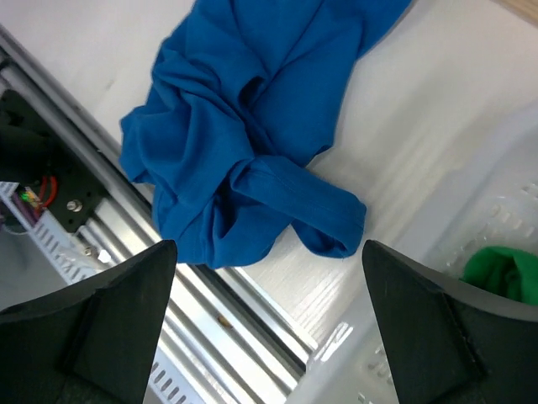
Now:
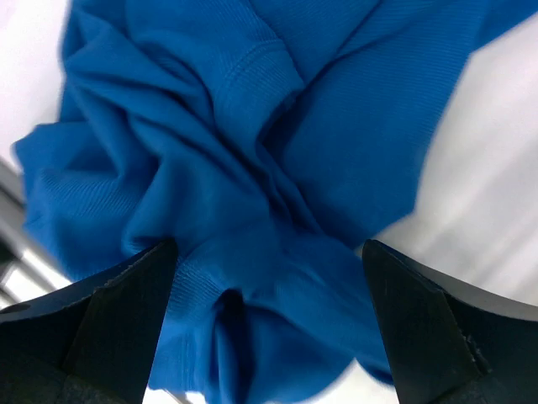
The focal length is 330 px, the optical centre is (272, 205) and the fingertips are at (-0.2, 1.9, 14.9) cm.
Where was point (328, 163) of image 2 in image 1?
[281, 117]
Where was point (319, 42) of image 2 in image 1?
[275, 55]
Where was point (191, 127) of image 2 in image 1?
[208, 93]
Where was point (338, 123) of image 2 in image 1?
[286, 96]
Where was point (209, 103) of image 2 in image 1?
[219, 84]
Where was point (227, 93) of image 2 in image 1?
[226, 77]
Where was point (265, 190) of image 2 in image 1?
[246, 128]
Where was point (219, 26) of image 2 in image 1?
[226, 50]
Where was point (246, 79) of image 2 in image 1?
[236, 71]
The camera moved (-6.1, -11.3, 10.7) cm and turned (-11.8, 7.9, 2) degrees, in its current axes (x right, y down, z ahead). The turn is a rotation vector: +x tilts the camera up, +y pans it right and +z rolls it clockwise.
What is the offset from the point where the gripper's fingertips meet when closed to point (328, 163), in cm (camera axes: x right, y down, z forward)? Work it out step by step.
In image 1: (281, 117)
Lens distortion: small
Without the rotation = (281, 117) rotated by (11.8, -7.9, -2) degrees = (229, 38)
Disparity in y = 38 - 163 = -125 px
Pixels from centre = 38 - 205 = -167 px
Depth = (focal length * move down - pixels from centre * move ahead) / disparity = (330 * (-11.3) - (-167) * 10.7) / (-125) = (-3729 - (-1786.9)) / (-125) = -1942.1 / (-125) = 15.5 cm
Right of the camera = (x - centre x) * depth / focal length = (328 - 272) * 15.5 / 330 = 2.6 cm
Down from the camera = (y - centre y) * depth / focal length = (163 - 205) * 15.5 / 330 = -2.0 cm
Offset = (right, down, depth) - fingertips = (2.6, -2.0, 15.5) - (-0.2, 1.9, 14.9) = (2.8, -3.9, 0.6) cm
If I closed now, would that point be between the fingertips? no
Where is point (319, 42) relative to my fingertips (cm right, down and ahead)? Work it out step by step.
In image 1: (275, 55)
Lens distortion: small
Without the rotation = (275, 55) rotated by (11.8, -7.9, -2) degrees = (219, -38)
Disparity in x = 219 - 319 = -100 px
Pixels from centre = 219 - 272 = -53 px
Depth = (focal length * move right - pixels from centre * move ahead) / disparity = (330 * (-6.1) - (-53) * 10.7) / (-100) = (-2013 - (-567.1)) / (-100) = -1445.9 / (-100) = 14.5 cm
Right of the camera = (x - centre x) * depth / focal length = (319 - 272) * 14.5 / 330 = 2.1 cm
Down from the camera = (y - centre y) * depth / focal length = (42 - 205) * 14.5 / 330 = -7.2 cm
Offset = (right, down, depth) - fingertips = (2.1, -7.2, 14.5) - (-0.2, 1.9, 14.9) = (2.3, -9.1, -0.4) cm
If I closed now, would that point be between the fingertips? no
